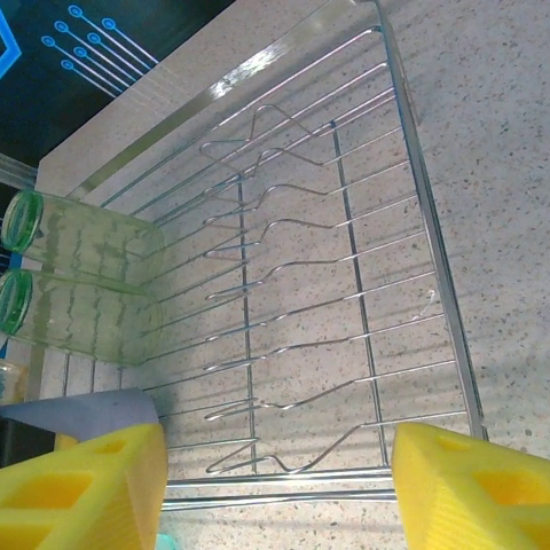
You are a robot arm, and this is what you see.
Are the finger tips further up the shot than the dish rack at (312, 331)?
no

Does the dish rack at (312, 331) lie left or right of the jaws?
right

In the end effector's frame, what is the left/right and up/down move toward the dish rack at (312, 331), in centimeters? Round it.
right by 3 cm, down by 13 cm

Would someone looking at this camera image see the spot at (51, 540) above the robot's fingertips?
no

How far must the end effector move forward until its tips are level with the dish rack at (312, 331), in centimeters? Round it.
~25 cm

